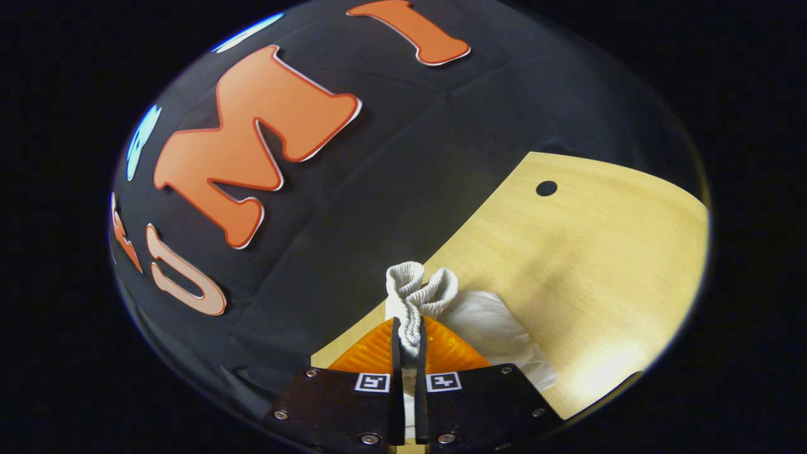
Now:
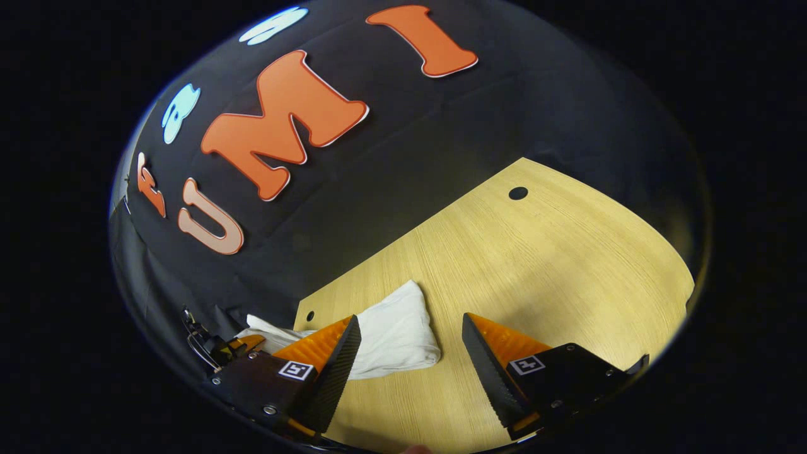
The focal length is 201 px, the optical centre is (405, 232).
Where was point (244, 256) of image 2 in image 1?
[233, 317]
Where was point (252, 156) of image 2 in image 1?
[210, 186]
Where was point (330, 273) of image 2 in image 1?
[340, 324]
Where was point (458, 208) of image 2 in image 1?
[481, 219]
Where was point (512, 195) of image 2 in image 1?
[541, 192]
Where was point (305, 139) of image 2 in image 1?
[278, 153]
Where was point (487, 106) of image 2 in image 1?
[491, 96]
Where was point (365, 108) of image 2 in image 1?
[357, 103]
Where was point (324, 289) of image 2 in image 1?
[337, 339]
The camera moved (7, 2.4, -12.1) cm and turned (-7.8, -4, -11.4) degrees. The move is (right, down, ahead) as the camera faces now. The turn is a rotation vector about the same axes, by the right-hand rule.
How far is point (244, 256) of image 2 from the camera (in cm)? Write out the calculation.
Match in image 1: (233, 317)
Lens distortion: too large to triangulate
Depth ≈ 52.4 cm
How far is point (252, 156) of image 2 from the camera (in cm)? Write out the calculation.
Match in image 1: (210, 186)
Lens distortion: too large to triangulate
Depth ≈ 33.0 cm
